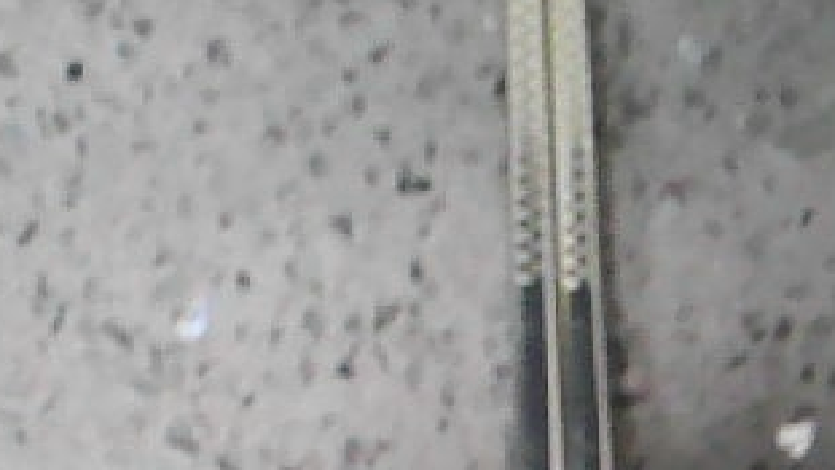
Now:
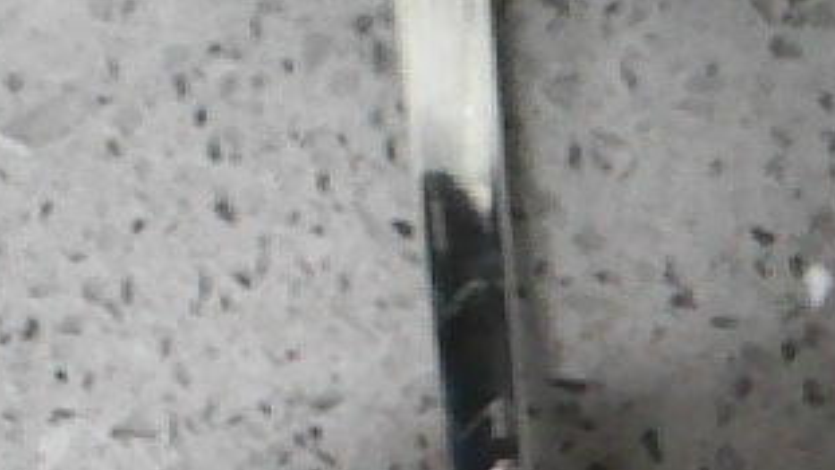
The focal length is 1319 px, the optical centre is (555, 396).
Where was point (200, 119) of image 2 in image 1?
out of view
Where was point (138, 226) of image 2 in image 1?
out of view
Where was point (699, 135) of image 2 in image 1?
out of view
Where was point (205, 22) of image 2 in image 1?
out of view
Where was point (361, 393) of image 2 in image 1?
out of view
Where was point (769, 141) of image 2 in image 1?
out of view
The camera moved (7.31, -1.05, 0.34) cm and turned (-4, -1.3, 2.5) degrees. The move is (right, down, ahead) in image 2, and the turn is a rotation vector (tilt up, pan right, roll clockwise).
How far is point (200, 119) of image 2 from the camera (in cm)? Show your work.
Match in image 1: out of view, so can't triangulate
Depth ~ 12.1 cm
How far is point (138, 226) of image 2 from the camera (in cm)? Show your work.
Match in image 1: out of view, so can't triangulate
Depth ~ 12.2 cm
